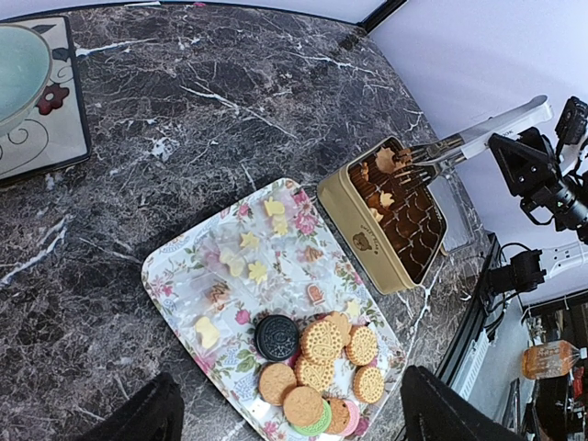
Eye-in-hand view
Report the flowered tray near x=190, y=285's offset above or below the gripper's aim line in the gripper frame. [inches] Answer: 2.7 inches down.
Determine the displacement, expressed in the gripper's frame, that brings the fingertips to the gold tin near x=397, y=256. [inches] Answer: 5.2 inches right / 4.0 inches down / 10.1 inches forward.
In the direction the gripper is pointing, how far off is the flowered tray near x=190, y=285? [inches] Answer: About 6.0 inches.
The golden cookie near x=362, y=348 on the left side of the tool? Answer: No.
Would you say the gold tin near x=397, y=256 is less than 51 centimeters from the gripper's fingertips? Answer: Yes.
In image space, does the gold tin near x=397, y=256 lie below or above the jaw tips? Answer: Above.
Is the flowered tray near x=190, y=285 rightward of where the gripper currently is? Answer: No.
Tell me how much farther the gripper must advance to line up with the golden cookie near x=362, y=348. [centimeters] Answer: About 19.1 centimeters.
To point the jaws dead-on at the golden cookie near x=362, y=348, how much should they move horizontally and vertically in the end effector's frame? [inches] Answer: 3.4 inches right / 7.4 inches down.
